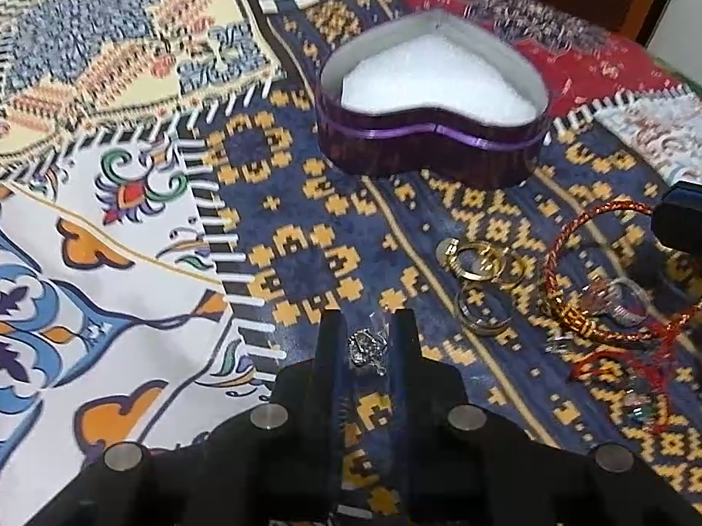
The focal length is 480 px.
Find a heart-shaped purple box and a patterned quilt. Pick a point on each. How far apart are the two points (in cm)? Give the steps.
Heart-shaped purple box: at (483, 156), depth ≈ 18.5 cm
Patterned quilt: at (83, 228), depth ≈ 17.2 cm
Gap in the image plane ≈ 16.7 cm
Depth gap = 18.5 − 17.2 = 1.3 cm
Total distance = √(gap in the image plane² + depth gap²) = √(16.7² + 1.3²) = 16.8 cm
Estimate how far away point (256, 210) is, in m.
0.188
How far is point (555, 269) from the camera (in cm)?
17.4
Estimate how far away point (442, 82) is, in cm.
21.7
